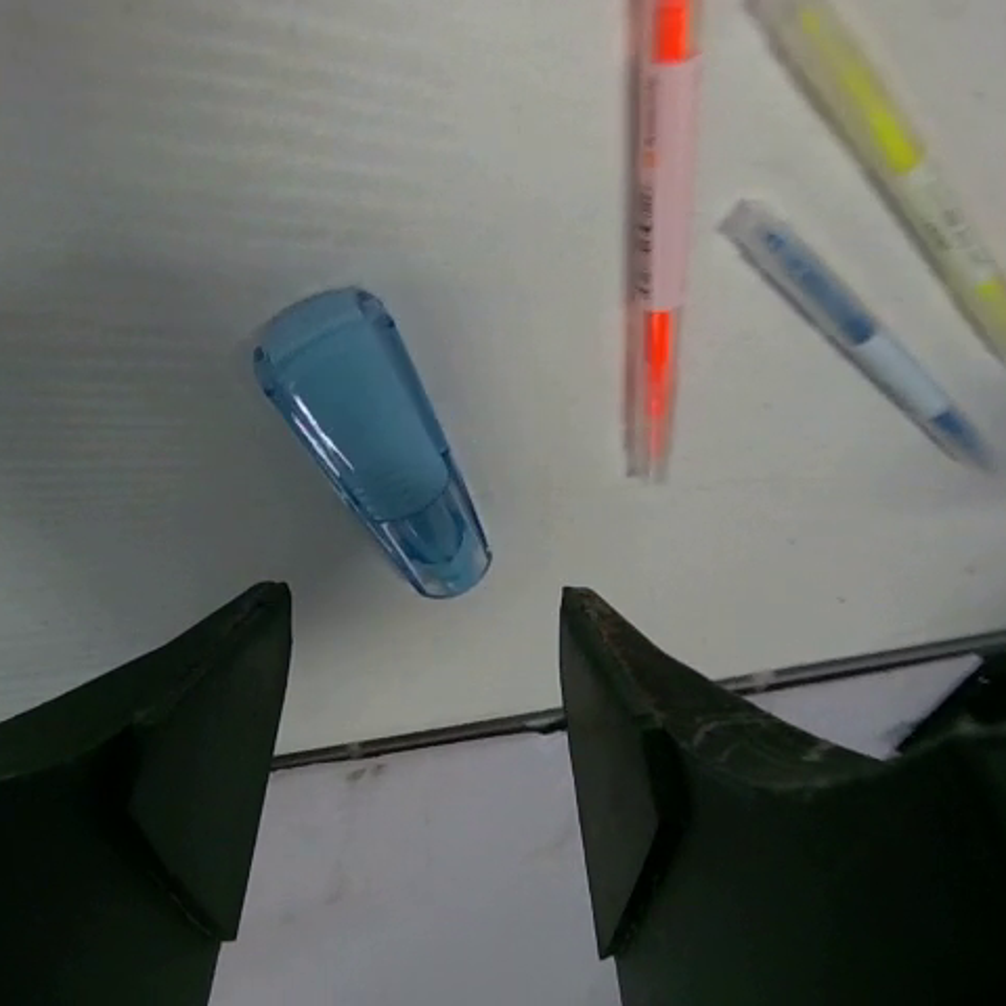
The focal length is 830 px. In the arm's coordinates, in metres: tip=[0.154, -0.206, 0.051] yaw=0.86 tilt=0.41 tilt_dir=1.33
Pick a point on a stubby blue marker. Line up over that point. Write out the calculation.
Stubby blue marker: at (334, 367)
Going straight down, the gripper lands at: (373, 502)
Gap right in the image ≈ -0.005 m
Gap up in the image ≈ 0.033 m
Image right, in the arm's axes = (cos(yaw), sin(yaw)) = (cos(0.86), sin(0.86)) = (0.652, 0.758)
Image up, in the arm's axes = (-sin(yaw), cos(yaw)) = (-0.758, 0.652)
Move = gap right × image right + gap up × image up = -0.005 × (0.652, 0.758) + 0.033 × (-0.758, 0.652) = (-0.028, 0.018) m
Goal = tip + move = (0.154, -0.206) + (-0.028, 0.018) = (0.126, -0.188) m
Distance to move = √((-0.028)² + 0.018²) = 0.033 m
Lined up before moving (within 0.02 m)? 0.033 ≥ 0.02, so no
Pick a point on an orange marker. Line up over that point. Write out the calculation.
Orange marker: at (669, 47)
Going straight down, the gripper lands at: (373, 502)
Gap right in the image ≈ 0.059 m
Gap up in the image ≈ 0.080 m
Image right, in the arm's axes = (cos(yaw), sin(yaw)) = (cos(0.86), sin(0.86)) = (0.652, 0.758)
Image up, in the arm's axes = (-sin(yaw), cos(yaw)) = (-0.758, 0.652)
Move = gap right × image right + gap up × image up = 0.059 × (0.652, 0.758) + 0.080 × (-0.758, 0.652) = (-0.022, 0.097) m
Goal = tip + move = (0.154, -0.206) + (-0.022, 0.097) = (0.132, -0.109) m
Distance to move = √((-0.022)² + 0.097²) = 0.099 m
Lined up before moving (within 0.02 m)? 0.099 ≥ 0.02, so no
